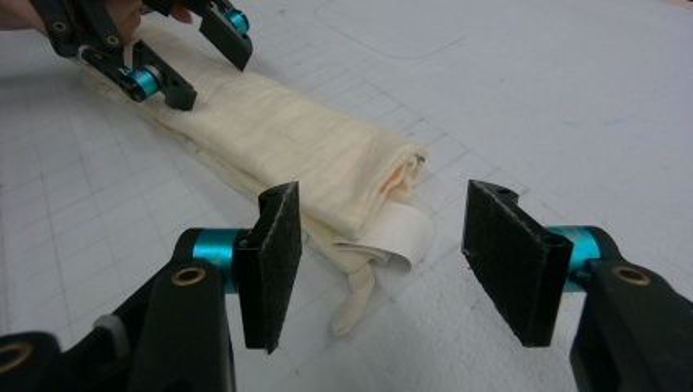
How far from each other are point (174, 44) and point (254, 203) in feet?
0.539

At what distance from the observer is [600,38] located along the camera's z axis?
274mm

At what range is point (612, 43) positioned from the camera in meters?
0.268

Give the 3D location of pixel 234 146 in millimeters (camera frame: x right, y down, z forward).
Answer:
(-62, -27, 198)

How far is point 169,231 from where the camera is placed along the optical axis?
0.610 ft

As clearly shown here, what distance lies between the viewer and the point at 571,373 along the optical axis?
0.128 metres

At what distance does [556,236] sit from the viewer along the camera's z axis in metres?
0.071

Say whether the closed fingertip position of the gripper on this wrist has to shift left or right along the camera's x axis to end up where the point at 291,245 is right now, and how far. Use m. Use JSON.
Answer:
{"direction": "left", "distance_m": 0.024}

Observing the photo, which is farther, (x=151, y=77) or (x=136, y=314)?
(x=151, y=77)

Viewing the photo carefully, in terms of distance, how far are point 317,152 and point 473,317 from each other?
0.105m

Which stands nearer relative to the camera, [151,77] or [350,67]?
[151,77]

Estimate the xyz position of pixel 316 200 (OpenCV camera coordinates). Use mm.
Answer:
(-14, 2, 164)

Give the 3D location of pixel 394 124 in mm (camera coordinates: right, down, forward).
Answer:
(31, -45, 226)

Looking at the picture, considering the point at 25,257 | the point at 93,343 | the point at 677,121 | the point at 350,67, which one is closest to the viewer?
the point at 93,343

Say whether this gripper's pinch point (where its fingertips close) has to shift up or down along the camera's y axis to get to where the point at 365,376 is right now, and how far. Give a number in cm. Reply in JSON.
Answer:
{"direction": "down", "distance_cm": 6.2}

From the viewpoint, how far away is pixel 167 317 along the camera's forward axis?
0.057m

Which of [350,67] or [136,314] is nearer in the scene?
[136,314]

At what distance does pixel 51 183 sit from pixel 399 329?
22.5cm

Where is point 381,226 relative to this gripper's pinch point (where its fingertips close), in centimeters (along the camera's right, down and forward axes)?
(0.7, 0.7, 4.8)

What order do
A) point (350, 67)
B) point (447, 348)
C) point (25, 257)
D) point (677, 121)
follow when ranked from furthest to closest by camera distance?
1. point (350, 67)
2. point (677, 121)
3. point (25, 257)
4. point (447, 348)

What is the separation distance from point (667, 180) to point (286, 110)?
8.09 inches

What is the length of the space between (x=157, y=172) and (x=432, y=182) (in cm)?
16.3

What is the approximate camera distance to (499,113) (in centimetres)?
22.6

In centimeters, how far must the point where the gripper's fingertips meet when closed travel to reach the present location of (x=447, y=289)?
6.3

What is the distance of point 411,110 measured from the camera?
0.235 meters

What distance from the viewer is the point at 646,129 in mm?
206

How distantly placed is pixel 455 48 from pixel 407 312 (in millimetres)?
222
